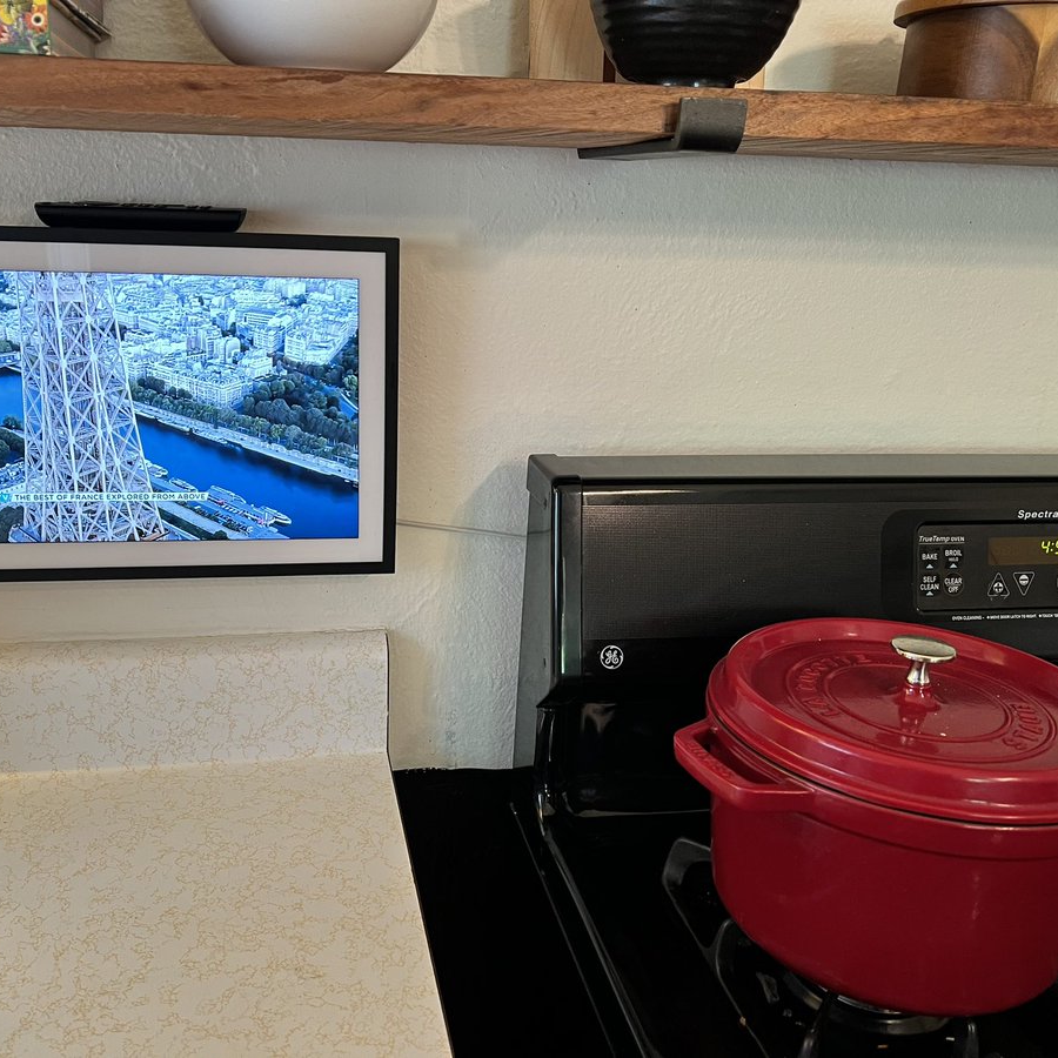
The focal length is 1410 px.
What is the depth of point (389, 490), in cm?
100.7
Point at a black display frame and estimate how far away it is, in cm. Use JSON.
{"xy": [67, 550], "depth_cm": 98.8}
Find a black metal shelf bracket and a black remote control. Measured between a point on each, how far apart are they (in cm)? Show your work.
Black metal shelf bracket: at (688, 133), depth ≈ 80.4 cm
Black remote control: at (138, 216), depth ≈ 91.9 cm
Difference across the image ≈ 33.9 cm
Depth difference = 91.9 − 80.4 = 11.5 cm
Straight-line distance = √(difference across the image² + depth difference²) = √(33.9² + 11.5²) = 35.8 cm
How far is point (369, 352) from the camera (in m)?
0.98
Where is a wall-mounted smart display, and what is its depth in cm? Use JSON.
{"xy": [99, 400], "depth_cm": 96.2}
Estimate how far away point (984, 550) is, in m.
0.97
